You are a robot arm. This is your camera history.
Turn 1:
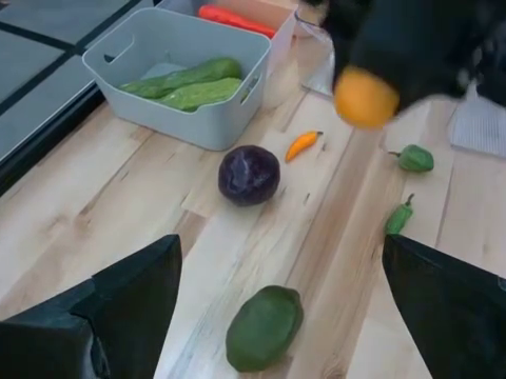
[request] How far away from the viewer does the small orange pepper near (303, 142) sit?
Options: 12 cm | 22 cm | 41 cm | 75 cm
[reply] 41 cm
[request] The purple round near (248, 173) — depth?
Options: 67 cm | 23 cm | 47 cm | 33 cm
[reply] 33 cm
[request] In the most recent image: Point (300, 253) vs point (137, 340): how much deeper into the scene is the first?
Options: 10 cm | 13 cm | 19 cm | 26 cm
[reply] 26 cm
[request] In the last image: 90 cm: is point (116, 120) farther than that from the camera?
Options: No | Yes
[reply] No
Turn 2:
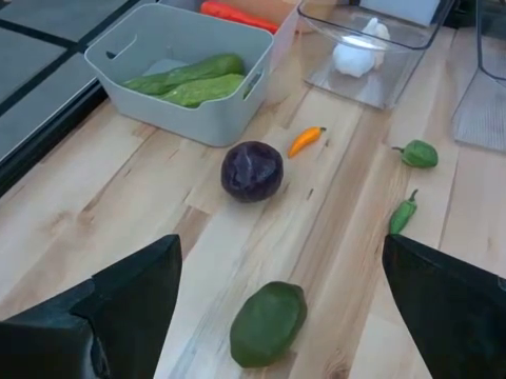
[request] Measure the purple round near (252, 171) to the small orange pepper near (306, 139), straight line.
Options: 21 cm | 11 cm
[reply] 11 cm
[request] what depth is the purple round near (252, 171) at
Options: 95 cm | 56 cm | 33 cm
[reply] 33 cm
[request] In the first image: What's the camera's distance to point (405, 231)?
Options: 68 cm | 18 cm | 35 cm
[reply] 35 cm
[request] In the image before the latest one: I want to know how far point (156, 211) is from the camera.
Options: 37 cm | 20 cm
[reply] 37 cm
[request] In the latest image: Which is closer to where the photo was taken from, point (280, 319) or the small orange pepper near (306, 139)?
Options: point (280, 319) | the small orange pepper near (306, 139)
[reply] point (280, 319)
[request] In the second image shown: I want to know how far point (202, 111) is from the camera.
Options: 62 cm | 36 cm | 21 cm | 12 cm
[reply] 36 cm
